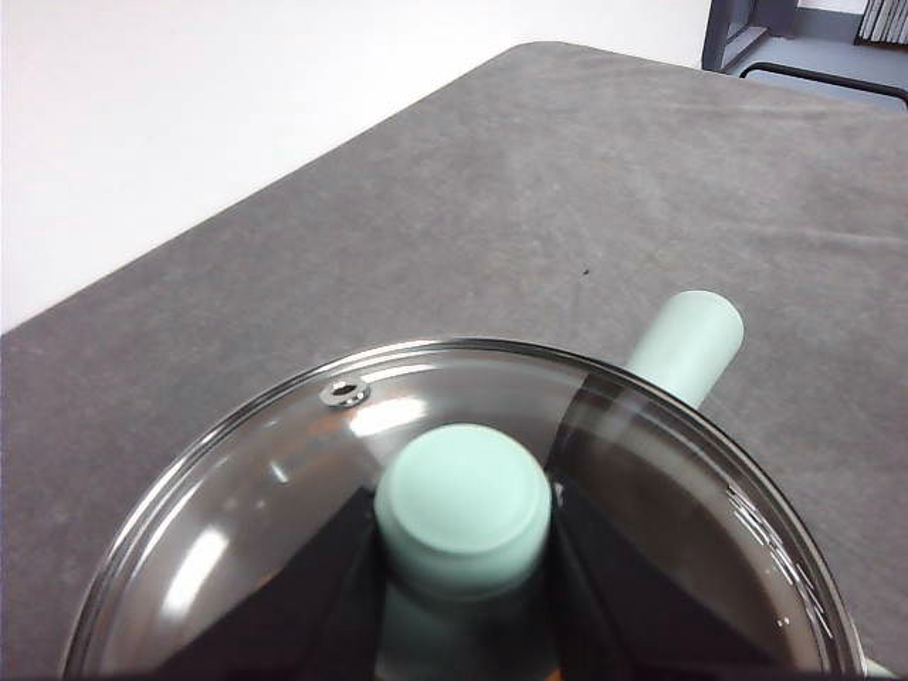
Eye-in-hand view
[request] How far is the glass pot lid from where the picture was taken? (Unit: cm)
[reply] 16.2
